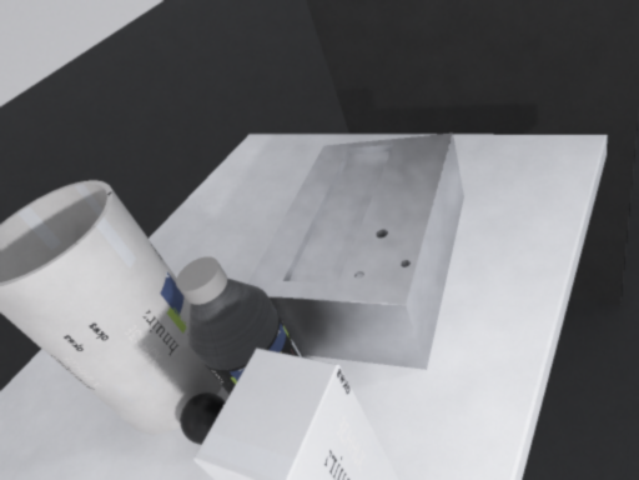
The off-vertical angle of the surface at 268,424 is 90 degrees.
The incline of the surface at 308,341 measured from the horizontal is 90 degrees.
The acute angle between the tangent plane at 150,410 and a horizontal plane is 90 degrees.
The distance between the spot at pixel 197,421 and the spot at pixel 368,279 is 17.1 cm.
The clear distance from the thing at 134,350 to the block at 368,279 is 4.7 cm.
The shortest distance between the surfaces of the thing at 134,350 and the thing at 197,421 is 0.6 cm.
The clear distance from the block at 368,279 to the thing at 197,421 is 6.4 cm.
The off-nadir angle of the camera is 52 degrees.
